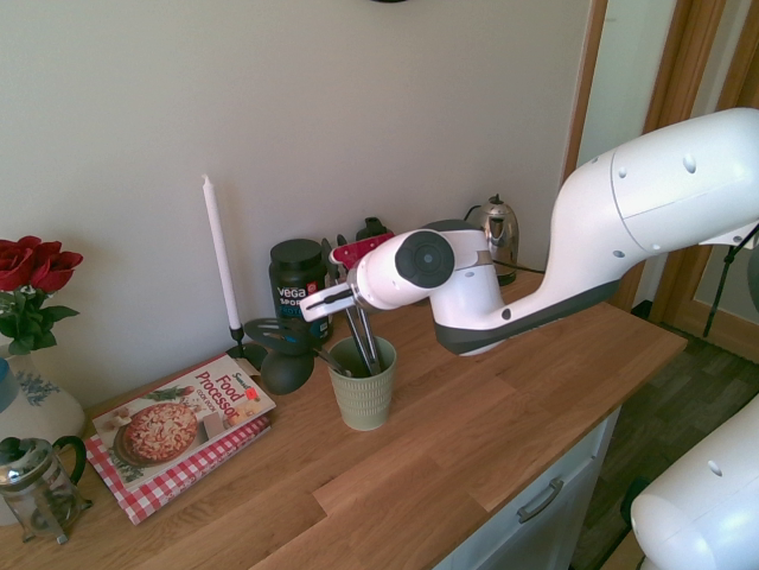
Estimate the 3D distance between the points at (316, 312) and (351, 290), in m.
0.065
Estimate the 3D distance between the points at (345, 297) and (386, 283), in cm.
12.5
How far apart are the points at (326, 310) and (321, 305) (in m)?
0.010
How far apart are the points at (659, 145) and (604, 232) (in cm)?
8.5
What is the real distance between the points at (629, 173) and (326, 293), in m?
0.416
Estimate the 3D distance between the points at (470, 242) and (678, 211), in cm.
25.3
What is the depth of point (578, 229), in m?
0.459
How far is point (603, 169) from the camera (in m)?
0.439
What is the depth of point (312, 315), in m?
0.698
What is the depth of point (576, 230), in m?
0.461
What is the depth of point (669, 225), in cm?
41.1
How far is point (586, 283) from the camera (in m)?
0.481
